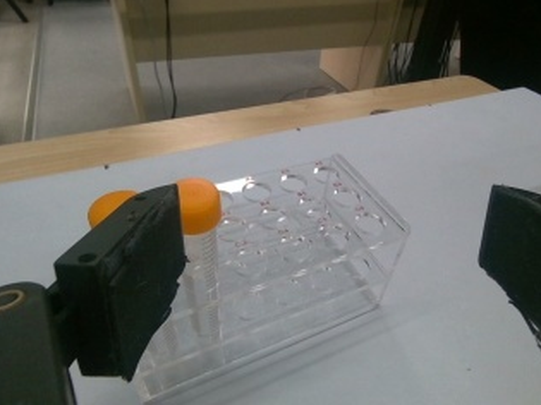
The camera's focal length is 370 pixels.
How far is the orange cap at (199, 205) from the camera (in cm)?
14.7
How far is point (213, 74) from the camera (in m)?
2.154
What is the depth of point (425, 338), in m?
0.235
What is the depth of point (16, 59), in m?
2.121
